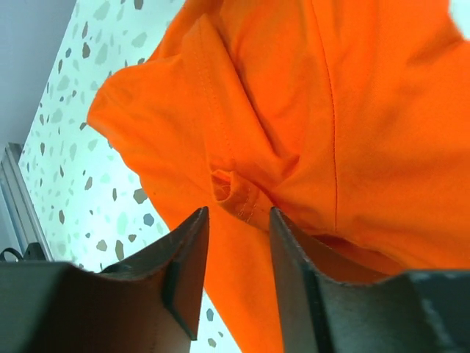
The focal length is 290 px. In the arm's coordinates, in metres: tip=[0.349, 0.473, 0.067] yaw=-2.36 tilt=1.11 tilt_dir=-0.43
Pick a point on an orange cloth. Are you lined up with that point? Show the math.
Orange cloth: at (322, 110)
Going straight down, the gripper lands at: (279, 215)
Gap right in the picture ≈ 0.034 m
Gap up in the picture ≈ 0.061 m
Picture right, in the arm's axes = (cos(yaw), sin(yaw)) = (cos(-2.36), sin(-2.36)) = (-0.710, -0.704)
Picture up, in the arm's axes = (-sin(yaw), cos(yaw)) = (0.704, -0.710)
Move = gap right × picture right + gap up × picture up = 0.034 × (-0.710, -0.704) + 0.061 × (0.704, -0.710) = (0.019, -0.067) m
New position = tip + move = (0.349, 0.473) + (0.019, -0.067) = (0.368, 0.406) m
Length of the move = √(0.019² + (-0.067)²) = 0.070 m
Lined up (within 0.02 m)? 0.070 ≥ 0.02, so no
